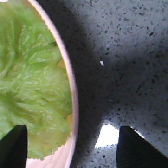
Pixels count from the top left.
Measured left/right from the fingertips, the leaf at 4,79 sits 5.2 cm to the left.
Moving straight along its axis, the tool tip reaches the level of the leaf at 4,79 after 6.5 cm.
